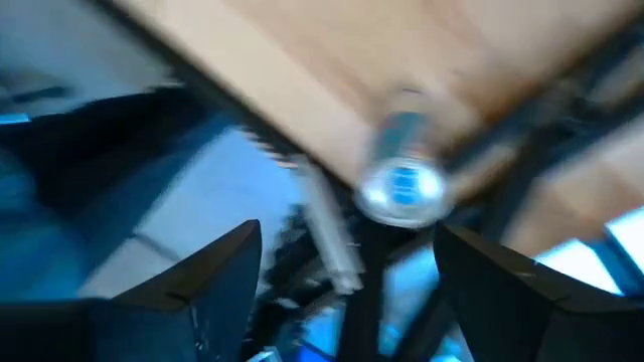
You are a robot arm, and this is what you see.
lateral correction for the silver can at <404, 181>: Right
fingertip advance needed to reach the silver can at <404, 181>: 90 mm
